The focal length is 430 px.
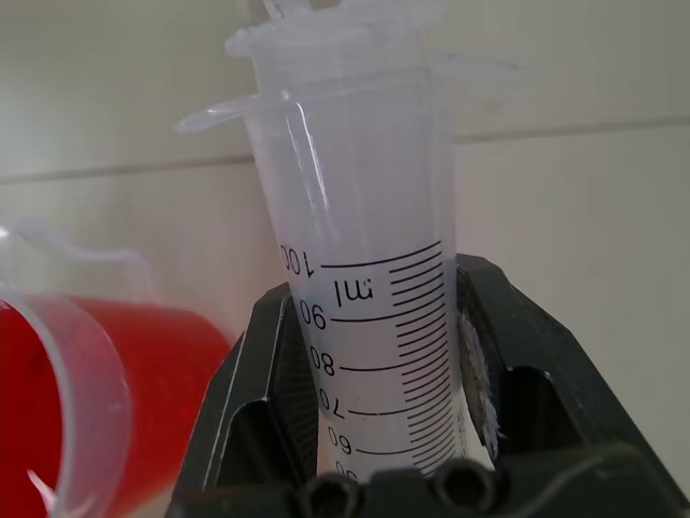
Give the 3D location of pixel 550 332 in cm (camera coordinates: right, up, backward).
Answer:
(3.2, -1.1, -6.4)

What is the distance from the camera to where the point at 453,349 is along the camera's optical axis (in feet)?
0.269

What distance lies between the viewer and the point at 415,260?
0.236 ft

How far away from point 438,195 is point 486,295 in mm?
19

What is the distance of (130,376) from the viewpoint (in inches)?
5.11

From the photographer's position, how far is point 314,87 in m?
0.066

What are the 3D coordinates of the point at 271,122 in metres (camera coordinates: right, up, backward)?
(-0.011, 0.022, -0.069)

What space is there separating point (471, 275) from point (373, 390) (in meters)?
0.028

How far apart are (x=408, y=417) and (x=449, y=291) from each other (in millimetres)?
26

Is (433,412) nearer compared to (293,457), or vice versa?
(293,457)

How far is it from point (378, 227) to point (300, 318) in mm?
24

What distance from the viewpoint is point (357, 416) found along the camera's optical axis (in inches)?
3.24

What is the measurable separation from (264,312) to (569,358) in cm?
5.0

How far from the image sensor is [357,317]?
0.244 ft

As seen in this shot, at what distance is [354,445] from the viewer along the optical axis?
0.085 m

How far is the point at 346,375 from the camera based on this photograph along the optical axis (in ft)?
0.261

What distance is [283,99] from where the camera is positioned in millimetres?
67

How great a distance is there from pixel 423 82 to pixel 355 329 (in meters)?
0.042

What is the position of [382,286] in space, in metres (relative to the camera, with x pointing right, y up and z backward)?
(0.007, -0.005, -0.072)

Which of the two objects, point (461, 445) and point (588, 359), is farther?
point (461, 445)
